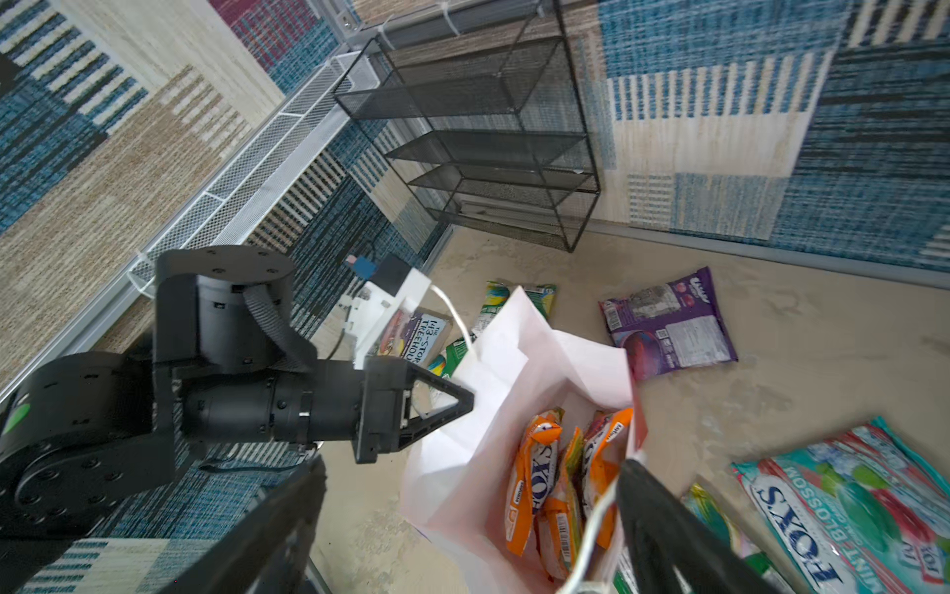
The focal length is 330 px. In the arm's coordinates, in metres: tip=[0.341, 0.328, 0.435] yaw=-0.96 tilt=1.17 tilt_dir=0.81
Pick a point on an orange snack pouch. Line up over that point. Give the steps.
Orange snack pouch: pixel (536, 459)
Where the gripper would land: (615, 546)
Gap right in the image ≈ -0.054 m
Gap up in the image ≈ 0.072 m
Image right, in the arm's axes = (cos(yaw), sin(yaw)) = (cos(-0.96), sin(-0.96)) = (0.574, -0.819)
Image up, in the arm's axes = (-sin(yaw), cos(yaw)) = (0.819, 0.574)
Move = gap right × image right + gap up × image up = -0.054 × (0.574, -0.819) + 0.072 × (0.819, 0.574) = (0.028, 0.086) m
Goal = tip + move = (0.341, 0.328) + (0.028, 0.086) = (0.369, 0.414) m
Distance to move = √(0.028² + 0.086²) = 0.090 m
Lined up already (within 0.02 m)? 0.090 ≥ 0.02, so no
